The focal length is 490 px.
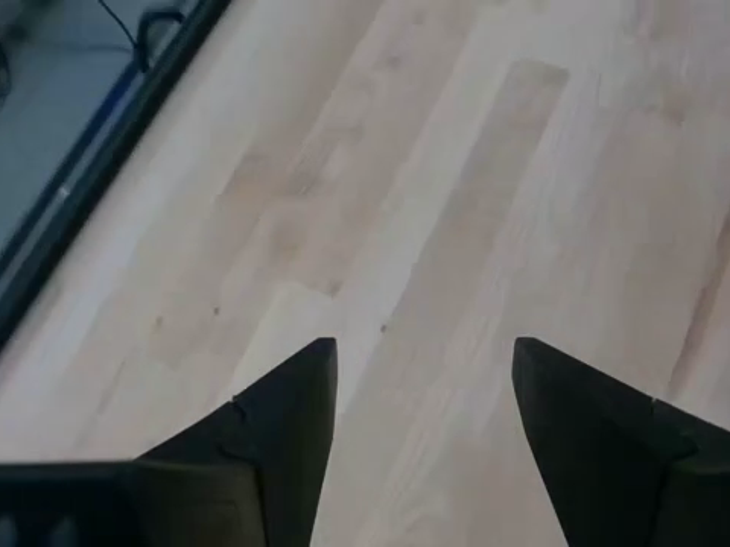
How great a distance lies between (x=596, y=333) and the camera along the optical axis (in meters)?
0.327

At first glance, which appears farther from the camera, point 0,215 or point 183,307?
point 0,215

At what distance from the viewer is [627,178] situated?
356mm

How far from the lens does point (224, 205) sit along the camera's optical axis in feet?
1.417

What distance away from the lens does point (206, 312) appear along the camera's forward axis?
40.2 centimetres

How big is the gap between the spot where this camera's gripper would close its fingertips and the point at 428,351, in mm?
246

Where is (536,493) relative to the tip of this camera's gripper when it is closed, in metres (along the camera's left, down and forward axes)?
(-0.094, 0.119, 0.196)

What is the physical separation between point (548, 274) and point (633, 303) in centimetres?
5.9

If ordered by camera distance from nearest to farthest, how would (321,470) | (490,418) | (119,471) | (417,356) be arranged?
(119,471)
(321,470)
(490,418)
(417,356)

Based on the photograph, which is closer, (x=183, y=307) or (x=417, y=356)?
(x=417, y=356)

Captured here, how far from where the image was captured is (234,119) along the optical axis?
461 millimetres

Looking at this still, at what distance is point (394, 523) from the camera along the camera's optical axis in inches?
12.56

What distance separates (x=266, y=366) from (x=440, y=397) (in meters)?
0.132

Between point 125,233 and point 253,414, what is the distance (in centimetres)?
43.0

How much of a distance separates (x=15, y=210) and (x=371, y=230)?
1.730 meters

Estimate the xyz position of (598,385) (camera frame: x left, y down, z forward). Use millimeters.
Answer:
(-38, 18, 78)

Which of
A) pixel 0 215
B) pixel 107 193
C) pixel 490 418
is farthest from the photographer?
pixel 0 215

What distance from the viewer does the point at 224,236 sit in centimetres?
42.2

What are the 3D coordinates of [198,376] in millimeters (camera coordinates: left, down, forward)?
(129, 80, 386)

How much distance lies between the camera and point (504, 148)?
0.388 metres

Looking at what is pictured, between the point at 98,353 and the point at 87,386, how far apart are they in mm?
28

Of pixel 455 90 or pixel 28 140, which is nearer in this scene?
pixel 455 90

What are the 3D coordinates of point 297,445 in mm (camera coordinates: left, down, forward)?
(10, 26, 74)

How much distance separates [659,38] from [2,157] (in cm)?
205.0

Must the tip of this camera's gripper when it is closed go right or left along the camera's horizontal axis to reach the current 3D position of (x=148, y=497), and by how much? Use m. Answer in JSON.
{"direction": "left", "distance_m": 0.031}

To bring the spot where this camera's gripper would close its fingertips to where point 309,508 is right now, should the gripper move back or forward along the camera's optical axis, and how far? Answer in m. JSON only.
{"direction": "back", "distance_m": 0.026}

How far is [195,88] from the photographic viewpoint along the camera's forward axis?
1.588 ft
